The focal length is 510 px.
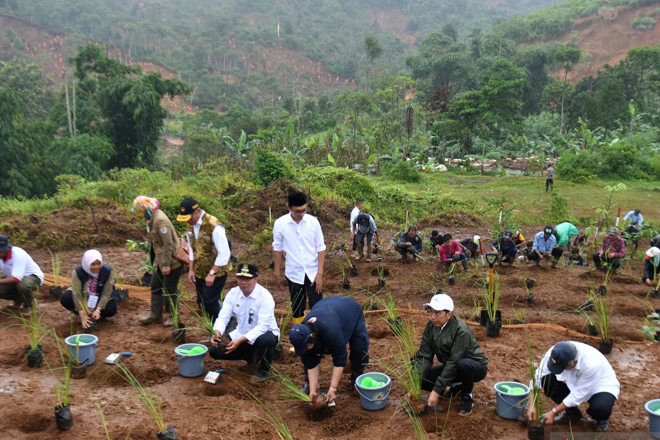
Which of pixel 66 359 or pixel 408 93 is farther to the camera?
pixel 408 93

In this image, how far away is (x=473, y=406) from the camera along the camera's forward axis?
452 centimetres

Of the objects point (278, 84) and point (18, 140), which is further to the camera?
point (278, 84)

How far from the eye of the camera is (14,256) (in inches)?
249

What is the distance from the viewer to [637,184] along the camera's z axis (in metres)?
22.0

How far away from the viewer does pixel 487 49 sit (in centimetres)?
5206

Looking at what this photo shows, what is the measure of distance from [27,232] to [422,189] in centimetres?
1378

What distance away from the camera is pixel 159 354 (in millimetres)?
5549

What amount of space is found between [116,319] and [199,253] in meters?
1.78

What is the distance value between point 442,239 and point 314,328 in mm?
6792

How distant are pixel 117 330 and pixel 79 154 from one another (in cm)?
1469

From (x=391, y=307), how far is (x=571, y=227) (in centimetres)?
739

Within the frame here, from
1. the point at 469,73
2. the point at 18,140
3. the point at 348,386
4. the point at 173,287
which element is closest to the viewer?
the point at 348,386

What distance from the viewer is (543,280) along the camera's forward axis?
9143mm

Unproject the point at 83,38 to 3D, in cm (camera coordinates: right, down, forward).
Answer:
(-3417, -2525, 7126)

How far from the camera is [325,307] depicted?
4.49 meters

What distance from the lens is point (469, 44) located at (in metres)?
54.6

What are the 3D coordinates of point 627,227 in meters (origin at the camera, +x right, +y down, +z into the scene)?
(7.03, 0.17, 11.96)

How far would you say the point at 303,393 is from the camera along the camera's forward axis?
14.5 feet

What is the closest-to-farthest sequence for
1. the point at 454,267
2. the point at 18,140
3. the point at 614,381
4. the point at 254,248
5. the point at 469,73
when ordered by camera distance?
1. the point at 614,381
2. the point at 454,267
3. the point at 254,248
4. the point at 18,140
5. the point at 469,73

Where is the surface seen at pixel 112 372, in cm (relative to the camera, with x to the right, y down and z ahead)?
(-212, 148, 501)

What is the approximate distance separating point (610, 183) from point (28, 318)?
22.7 m

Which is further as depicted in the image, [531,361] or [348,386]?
[348,386]
